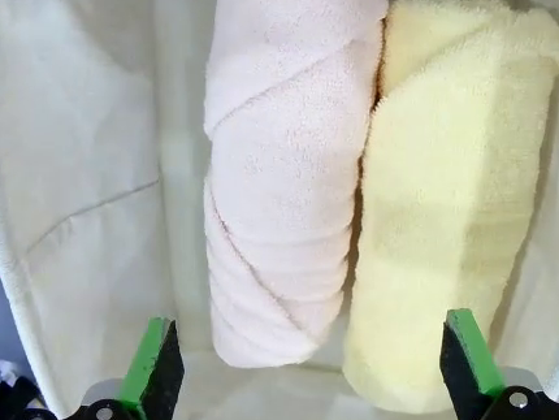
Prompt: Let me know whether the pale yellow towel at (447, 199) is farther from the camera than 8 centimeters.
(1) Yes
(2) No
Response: (1)

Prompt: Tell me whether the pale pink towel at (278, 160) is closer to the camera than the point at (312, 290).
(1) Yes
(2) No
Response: (1)

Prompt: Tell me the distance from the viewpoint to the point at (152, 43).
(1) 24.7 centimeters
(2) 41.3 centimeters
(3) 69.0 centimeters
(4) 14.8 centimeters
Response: (1)

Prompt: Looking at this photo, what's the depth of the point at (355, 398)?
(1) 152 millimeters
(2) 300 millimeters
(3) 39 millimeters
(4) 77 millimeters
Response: (2)

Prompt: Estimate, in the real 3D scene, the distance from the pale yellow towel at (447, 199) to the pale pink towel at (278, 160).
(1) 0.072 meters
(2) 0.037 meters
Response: (1)

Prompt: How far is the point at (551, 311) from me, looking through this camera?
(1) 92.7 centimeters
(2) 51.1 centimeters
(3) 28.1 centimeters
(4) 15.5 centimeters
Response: (4)

